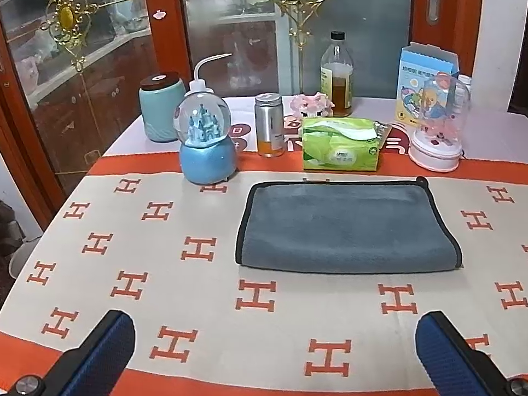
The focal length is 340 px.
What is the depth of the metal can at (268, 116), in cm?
64.2
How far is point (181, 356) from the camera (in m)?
0.35
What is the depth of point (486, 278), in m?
0.39
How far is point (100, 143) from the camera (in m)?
1.10
